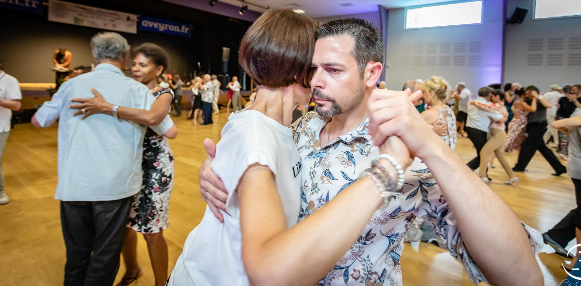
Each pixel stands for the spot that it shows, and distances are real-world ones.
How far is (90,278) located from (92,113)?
920 millimetres

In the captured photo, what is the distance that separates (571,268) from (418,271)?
106 centimetres

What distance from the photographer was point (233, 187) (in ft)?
2.33

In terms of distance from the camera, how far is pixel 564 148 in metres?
5.54

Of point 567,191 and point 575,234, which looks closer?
point 575,234

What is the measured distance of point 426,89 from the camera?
142 inches

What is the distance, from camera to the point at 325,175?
106cm

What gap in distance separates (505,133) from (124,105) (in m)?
5.27

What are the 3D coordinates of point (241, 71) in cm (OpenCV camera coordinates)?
(-241, -355, 1591)

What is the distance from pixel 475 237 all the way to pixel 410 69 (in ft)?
46.6

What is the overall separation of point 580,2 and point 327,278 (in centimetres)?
1341

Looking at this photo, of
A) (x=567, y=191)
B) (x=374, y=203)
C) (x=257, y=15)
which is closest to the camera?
(x=374, y=203)

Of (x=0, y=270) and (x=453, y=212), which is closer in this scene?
(x=453, y=212)

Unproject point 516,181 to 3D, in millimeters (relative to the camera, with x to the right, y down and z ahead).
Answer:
(3583, 602, 5025)

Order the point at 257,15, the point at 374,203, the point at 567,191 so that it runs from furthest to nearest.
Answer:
the point at 257,15, the point at 567,191, the point at 374,203

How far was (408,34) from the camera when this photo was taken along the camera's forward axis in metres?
13.5

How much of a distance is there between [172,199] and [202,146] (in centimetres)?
313

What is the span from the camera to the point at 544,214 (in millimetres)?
3872

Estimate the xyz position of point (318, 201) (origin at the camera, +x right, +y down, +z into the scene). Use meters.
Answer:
(0.09, 0.19, 1.05)

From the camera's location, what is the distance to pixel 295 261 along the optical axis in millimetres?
546

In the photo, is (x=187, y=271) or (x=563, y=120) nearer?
(x=187, y=271)

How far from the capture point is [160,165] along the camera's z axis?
2.19 m

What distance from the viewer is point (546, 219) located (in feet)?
12.2
